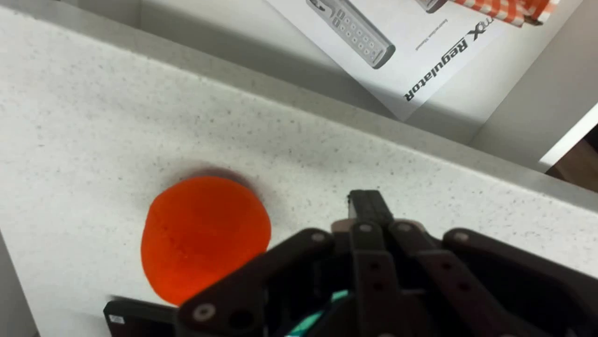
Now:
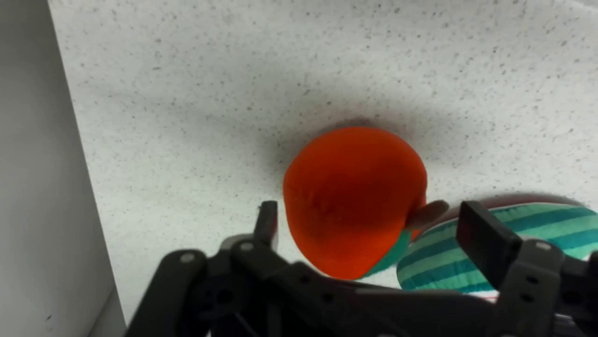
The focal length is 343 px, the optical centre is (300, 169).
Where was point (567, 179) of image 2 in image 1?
hidden
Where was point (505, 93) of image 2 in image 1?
[308, 179]
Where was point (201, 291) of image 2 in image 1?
on the gripper
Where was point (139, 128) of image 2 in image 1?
[34, 186]
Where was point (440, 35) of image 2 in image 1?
[247, 137]
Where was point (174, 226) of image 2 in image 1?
[76, 267]
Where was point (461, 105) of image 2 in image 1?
[280, 185]
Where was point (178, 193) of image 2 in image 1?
[75, 239]
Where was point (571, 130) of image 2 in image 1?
hidden
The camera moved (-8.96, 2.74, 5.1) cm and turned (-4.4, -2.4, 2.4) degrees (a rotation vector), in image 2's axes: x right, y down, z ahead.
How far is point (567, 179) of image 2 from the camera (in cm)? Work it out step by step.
Match in image 1: hidden, so can't triangulate
Depth ≈ 20.8 cm
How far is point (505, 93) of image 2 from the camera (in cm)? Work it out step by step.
Match in image 1: (308, 179)
Lens distortion: small
Without the rotation = (308, 179) rotated by (4.4, 2.4, -2.4) degrees = (322, 152)
Parallax in x = 322 - 505 = -183 px
Pixels from centre = 322 - 300 = 22 px
Depth = (focal length * move right - pixels from centre * move ahead) / parallax = (343 * (-8.96) - 22 * 5.1) / (-183) = (-3073.28 - 112.2) / (-183) = -3185.48 / (-183) = 17.4 cm
